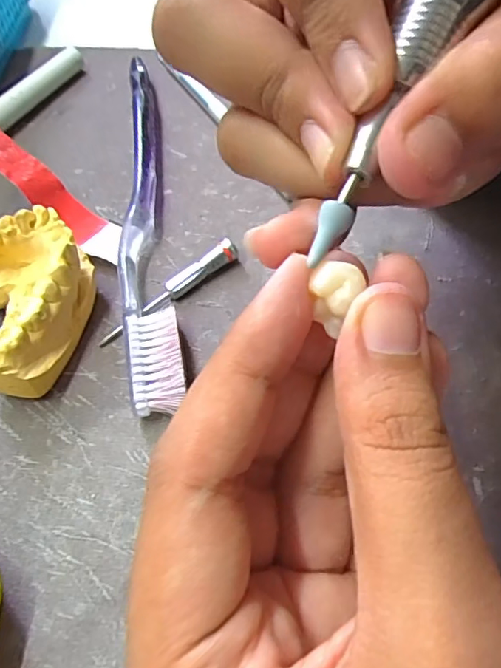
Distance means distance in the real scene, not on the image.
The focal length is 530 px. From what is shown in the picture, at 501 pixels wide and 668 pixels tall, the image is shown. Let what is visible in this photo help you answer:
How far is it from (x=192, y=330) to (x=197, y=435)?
10.5cm

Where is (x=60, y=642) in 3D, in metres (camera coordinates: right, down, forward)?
(-0.049, 0.080, 0.138)

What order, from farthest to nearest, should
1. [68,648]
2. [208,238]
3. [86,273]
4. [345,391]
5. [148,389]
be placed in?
[208,238]
[86,273]
[148,389]
[68,648]
[345,391]

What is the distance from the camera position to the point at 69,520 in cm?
15.4

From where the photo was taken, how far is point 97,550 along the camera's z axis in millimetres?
149

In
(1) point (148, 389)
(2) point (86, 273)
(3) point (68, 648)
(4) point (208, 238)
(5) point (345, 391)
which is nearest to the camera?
(5) point (345, 391)

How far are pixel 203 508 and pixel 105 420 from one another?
0.318ft

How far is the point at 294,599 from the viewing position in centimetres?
9.8

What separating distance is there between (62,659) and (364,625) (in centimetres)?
9.8

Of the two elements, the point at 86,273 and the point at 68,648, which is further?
the point at 86,273

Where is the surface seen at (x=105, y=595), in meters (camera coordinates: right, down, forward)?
(-0.039, 0.071, 0.143)

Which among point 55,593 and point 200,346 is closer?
point 55,593

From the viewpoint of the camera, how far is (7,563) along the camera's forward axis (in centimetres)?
14.8

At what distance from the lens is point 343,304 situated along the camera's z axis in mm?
91

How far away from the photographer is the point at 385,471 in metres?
0.079

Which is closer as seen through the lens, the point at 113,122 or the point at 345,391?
the point at 345,391

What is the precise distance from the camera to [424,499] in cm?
7.5

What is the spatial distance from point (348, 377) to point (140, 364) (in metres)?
0.096

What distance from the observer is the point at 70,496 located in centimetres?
15.8

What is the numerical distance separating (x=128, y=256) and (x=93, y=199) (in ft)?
0.137

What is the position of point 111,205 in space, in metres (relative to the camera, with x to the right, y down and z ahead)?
(-0.058, -0.054, 0.222)

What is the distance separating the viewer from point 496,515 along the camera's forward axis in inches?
5.92

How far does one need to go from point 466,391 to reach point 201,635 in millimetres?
125
